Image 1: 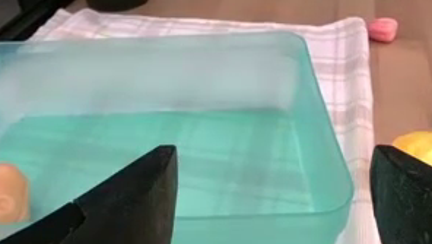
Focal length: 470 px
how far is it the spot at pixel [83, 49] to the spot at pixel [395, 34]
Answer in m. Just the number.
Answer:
0.324
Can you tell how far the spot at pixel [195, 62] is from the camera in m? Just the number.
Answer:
0.385
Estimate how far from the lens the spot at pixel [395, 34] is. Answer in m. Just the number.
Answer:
0.498
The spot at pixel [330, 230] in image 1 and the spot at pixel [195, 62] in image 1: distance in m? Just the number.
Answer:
0.199
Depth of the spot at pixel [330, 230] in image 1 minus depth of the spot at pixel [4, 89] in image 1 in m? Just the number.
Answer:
-0.155
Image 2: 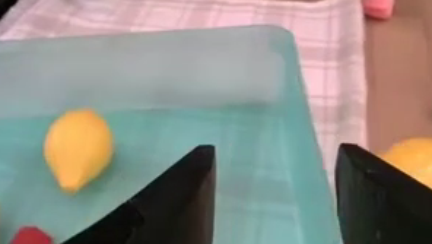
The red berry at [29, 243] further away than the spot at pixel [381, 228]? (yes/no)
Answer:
yes
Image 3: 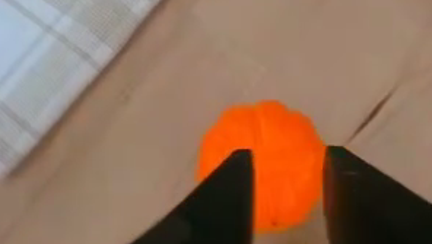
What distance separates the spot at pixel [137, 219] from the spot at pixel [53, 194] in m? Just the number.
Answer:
0.036
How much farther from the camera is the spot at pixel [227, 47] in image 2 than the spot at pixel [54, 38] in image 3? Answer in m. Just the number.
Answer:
0.141
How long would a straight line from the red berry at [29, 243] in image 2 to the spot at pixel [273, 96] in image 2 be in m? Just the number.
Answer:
0.195
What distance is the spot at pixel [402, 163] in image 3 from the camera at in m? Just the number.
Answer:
0.202
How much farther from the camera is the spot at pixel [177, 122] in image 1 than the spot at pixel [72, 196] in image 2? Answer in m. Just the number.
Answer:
0.073
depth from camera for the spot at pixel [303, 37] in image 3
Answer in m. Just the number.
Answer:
0.212
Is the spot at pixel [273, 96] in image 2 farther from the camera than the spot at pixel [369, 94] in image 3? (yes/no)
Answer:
yes
